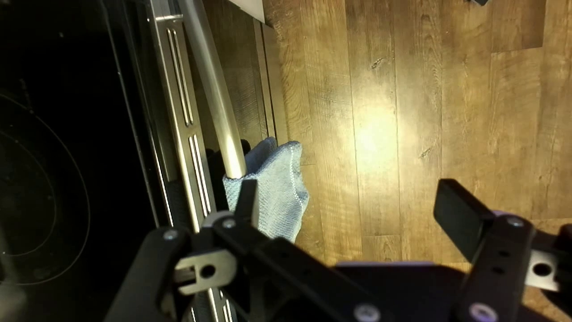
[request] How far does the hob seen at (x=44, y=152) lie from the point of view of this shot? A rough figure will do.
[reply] approximately 34 cm
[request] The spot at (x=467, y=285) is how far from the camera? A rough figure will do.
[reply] approximately 8 cm
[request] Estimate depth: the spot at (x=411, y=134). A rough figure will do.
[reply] approximately 119 cm
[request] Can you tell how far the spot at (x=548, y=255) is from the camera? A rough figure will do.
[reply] approximately 11 cm
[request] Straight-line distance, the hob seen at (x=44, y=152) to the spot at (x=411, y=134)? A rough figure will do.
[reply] approximately 110 cm
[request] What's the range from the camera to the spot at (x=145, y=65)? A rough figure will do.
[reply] approximately 32 cm
